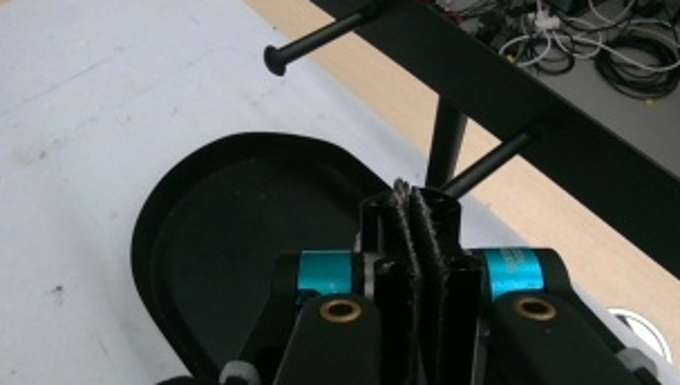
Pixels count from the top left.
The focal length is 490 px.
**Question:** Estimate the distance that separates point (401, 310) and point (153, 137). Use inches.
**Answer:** around 12.7 inches

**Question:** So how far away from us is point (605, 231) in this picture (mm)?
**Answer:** around 323 millimetres

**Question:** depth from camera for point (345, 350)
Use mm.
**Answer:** around 63 millimetres

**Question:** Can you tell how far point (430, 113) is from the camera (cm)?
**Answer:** around 37.1 centimetres

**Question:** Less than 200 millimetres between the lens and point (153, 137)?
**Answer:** no

